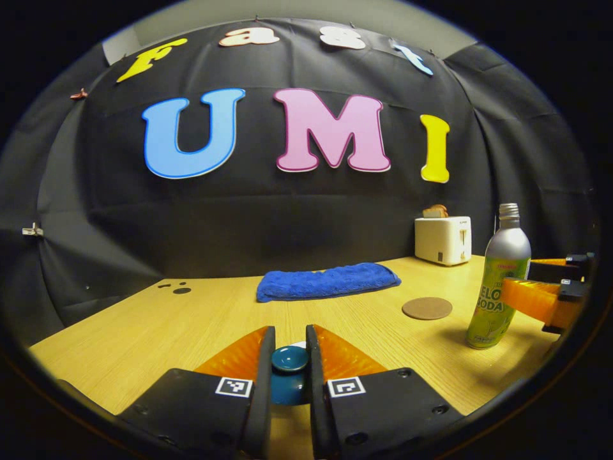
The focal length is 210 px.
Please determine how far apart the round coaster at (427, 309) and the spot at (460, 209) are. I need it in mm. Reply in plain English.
Roughly 619 mm.

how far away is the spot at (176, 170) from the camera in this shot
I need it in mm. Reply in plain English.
Estimated at 478 mm.

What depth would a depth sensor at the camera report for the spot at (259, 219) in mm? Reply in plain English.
595 mm, roughly.

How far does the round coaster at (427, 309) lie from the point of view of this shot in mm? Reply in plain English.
It's about 286 mm away.

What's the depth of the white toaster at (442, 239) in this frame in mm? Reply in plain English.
About 532 mm.

